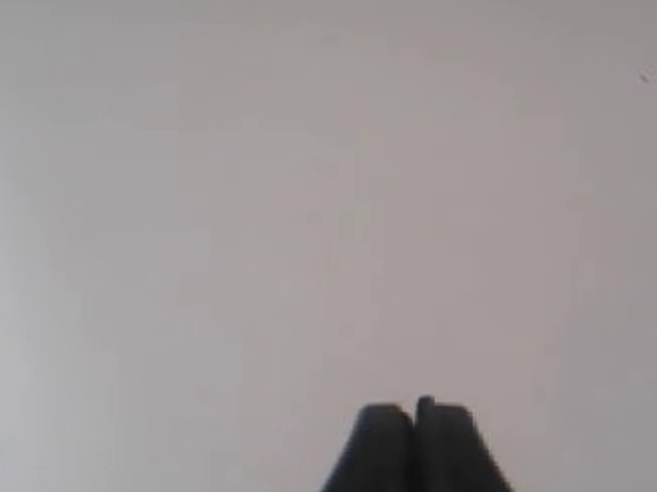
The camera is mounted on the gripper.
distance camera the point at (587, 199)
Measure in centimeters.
~34.4cm
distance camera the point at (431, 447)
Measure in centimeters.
~10.3cm
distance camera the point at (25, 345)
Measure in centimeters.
~31.3cm
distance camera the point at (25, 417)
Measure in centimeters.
~29.2cm
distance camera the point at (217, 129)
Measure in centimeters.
~39.1cm
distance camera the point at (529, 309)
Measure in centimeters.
~30.8cm
